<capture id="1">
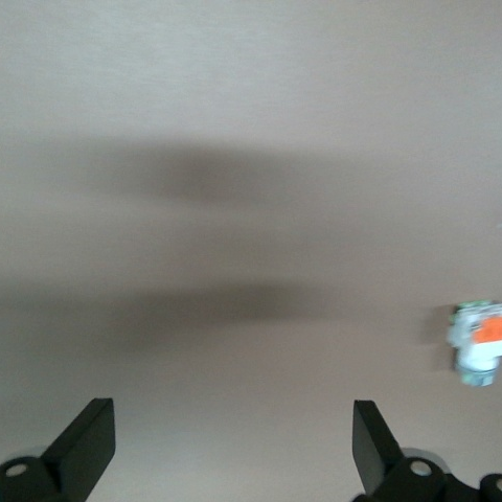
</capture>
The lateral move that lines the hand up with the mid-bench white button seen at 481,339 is 175 mm to the right.
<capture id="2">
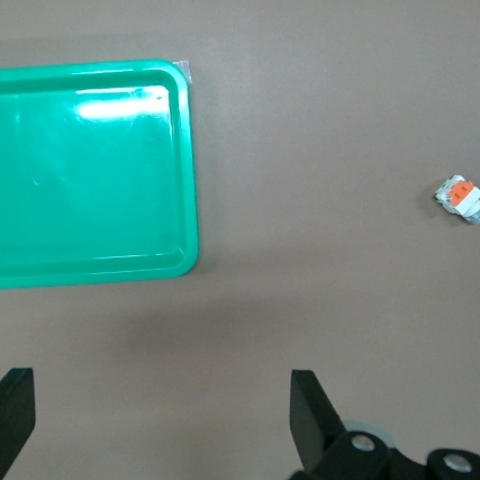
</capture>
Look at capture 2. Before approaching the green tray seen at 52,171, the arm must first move 166 mm to the left and 83 mm up.
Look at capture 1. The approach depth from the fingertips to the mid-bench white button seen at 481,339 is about 137 mm.
